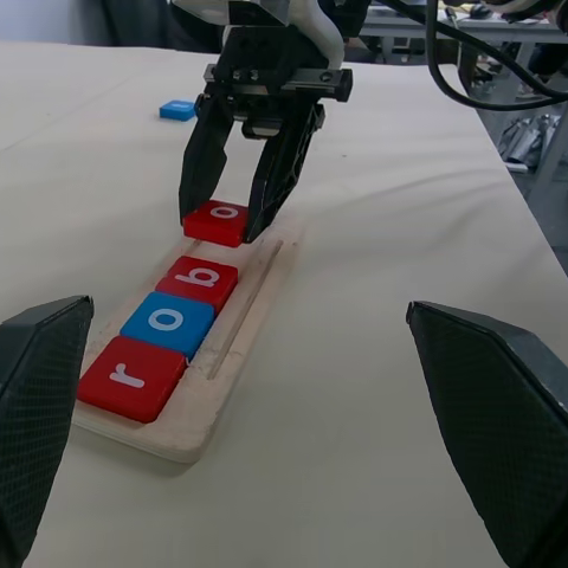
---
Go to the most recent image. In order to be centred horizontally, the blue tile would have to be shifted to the right.
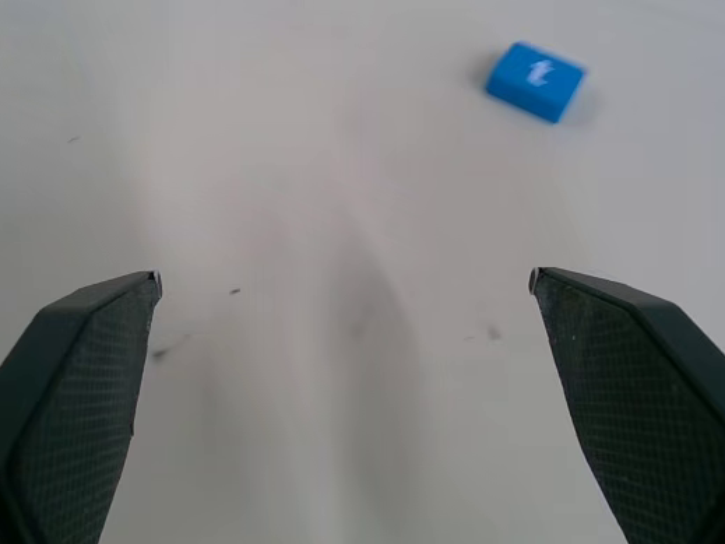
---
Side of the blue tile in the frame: right.
